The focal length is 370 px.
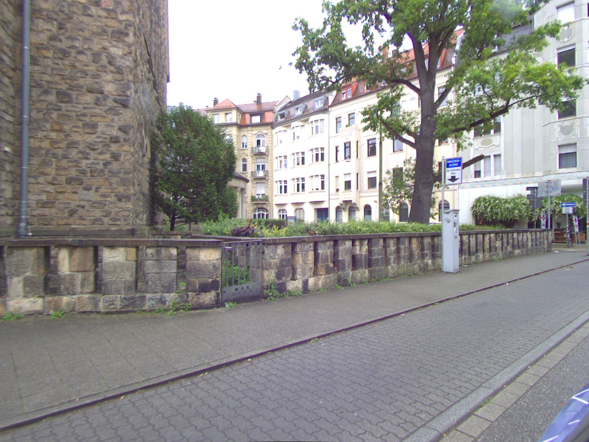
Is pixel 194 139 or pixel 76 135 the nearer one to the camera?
pixel 76 135

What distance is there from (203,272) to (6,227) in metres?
4.79

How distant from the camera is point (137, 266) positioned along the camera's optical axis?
221 inches

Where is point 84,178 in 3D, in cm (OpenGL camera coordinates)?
(-476, 92, -824)

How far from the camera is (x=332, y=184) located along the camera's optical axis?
46.2 m

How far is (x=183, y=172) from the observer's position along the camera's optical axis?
41.4 ft

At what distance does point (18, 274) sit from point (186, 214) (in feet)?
24.4

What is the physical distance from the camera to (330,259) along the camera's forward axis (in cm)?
779

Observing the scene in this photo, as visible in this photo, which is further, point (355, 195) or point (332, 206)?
point (332, 206)

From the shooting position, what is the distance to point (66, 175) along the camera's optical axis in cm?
812

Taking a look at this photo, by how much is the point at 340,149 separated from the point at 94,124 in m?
37.8

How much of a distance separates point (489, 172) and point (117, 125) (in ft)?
106

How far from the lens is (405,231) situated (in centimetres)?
1054

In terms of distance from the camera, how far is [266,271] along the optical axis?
22.0 feet

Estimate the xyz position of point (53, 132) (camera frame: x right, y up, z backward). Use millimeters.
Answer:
(-5381, 1897, -8076)

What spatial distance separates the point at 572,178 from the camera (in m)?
27.2

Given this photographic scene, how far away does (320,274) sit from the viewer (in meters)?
7.58

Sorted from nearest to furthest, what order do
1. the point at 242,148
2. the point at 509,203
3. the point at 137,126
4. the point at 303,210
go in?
1. the point at 137,126
2. the point at 509,203
3. the point at 303,210
4. the point at 242,148

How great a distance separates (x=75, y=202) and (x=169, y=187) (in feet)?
13.8

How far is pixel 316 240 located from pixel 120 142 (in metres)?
5.07

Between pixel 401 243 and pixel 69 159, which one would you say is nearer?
pixel 69 159

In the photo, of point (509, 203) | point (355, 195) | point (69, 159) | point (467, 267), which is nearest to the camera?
point (69, 159)

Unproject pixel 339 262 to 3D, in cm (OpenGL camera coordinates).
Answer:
(98, -86, -795)
